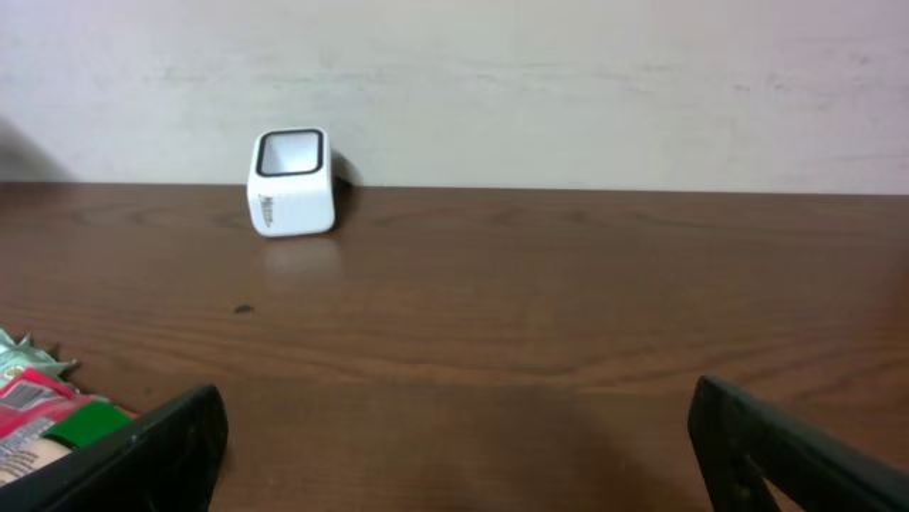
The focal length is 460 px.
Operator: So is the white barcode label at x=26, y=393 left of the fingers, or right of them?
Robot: left
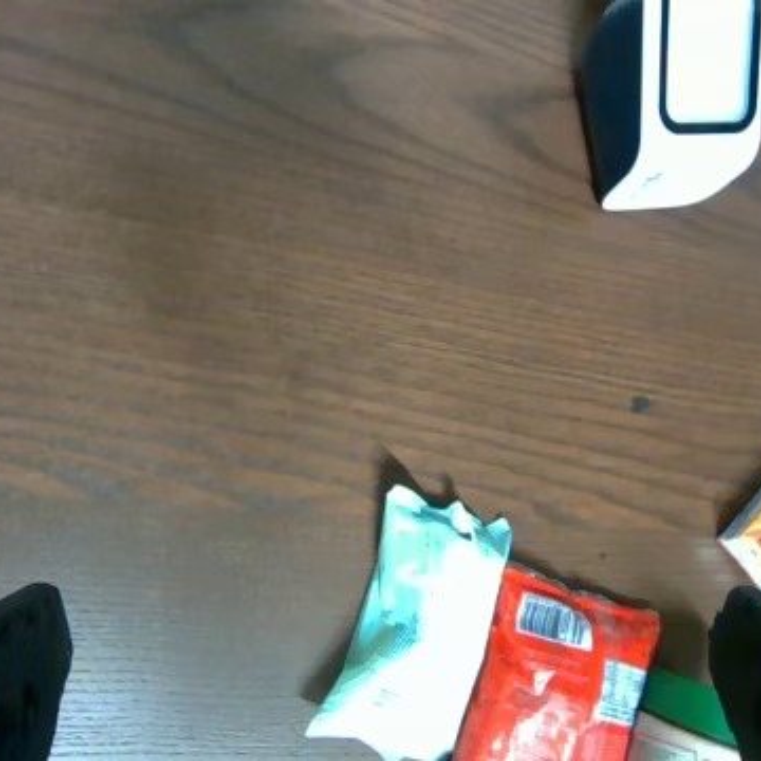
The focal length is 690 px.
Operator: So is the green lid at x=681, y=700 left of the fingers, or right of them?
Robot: right
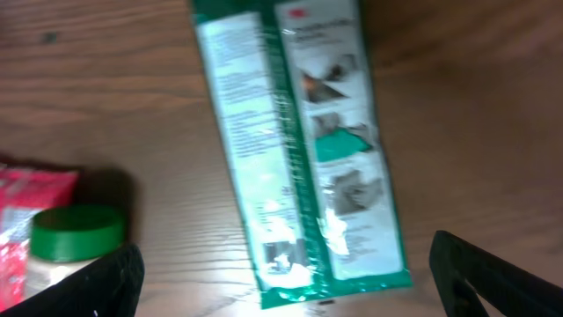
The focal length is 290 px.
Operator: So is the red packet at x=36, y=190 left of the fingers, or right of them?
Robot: left
